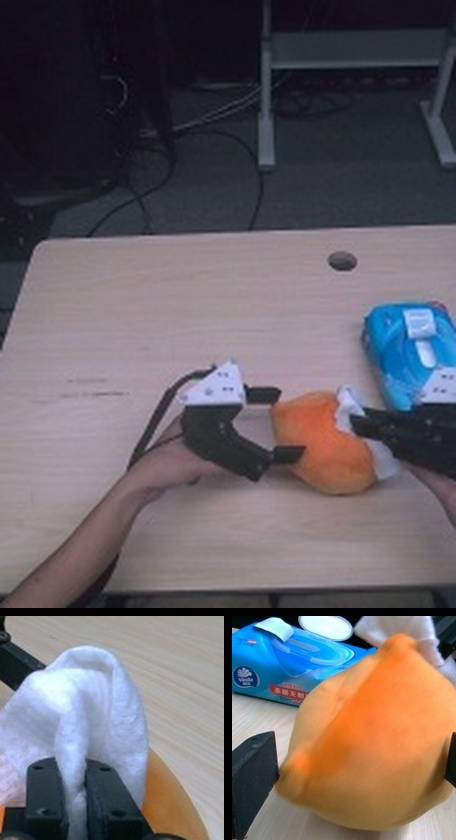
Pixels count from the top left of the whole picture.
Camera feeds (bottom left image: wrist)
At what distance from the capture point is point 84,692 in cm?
10.9

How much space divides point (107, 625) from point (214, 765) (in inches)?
9.55

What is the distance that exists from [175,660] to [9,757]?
0.978 feet

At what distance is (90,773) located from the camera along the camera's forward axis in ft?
0.313

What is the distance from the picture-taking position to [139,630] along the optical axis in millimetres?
432

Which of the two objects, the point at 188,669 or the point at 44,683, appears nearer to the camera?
the point at 44,683

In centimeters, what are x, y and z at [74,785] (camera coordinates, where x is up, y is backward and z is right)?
(-1.5, -9.4, -1.0)

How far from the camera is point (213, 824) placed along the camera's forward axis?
0.235 m

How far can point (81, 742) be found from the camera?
0.099m

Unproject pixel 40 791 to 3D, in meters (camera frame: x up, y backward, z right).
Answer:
(-0.015, -0.081, -0.017)

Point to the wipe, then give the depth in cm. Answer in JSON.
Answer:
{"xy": [79, 719], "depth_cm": 10.0}

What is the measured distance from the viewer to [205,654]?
38.7cm

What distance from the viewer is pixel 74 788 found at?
9.4 centimetres

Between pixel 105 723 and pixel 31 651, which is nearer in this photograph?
pixel 105 723

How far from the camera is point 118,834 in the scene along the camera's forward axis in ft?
0.242

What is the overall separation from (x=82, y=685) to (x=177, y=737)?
0.638ft

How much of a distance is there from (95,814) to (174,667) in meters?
0.306
